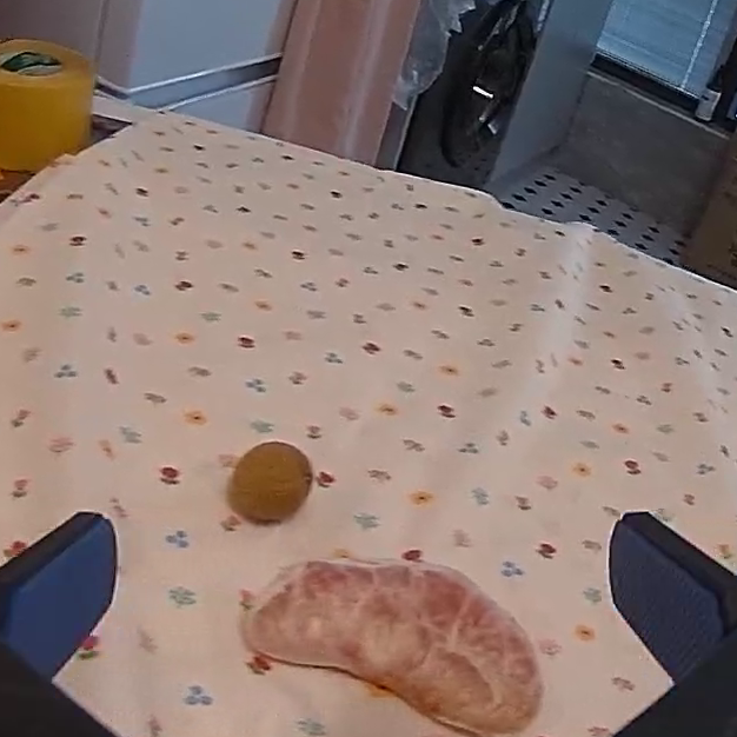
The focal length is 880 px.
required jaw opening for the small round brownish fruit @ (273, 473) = 1.0 in.
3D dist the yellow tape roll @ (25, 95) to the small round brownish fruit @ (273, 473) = 10.3 in.
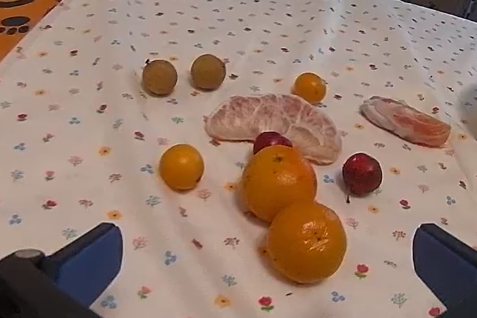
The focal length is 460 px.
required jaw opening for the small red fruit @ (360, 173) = 0.9 in.
